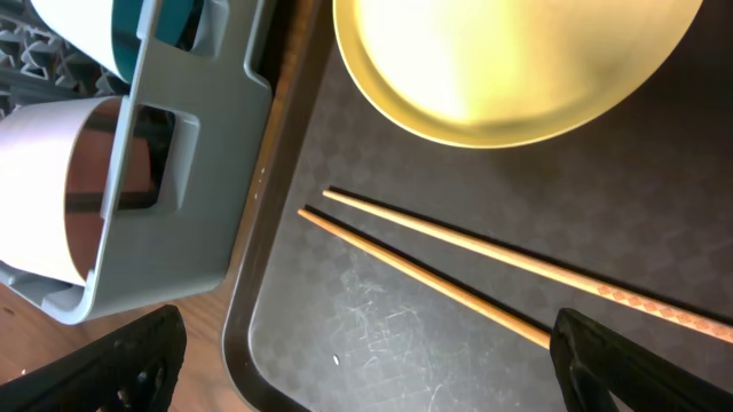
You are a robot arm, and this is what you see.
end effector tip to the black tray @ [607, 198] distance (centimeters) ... 16.9
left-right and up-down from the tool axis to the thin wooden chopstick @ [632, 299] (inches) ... 5.5 to the right and 2.1 down
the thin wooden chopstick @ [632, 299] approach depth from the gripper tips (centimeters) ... 8.3
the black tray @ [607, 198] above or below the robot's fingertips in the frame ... above
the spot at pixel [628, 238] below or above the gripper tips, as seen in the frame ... above
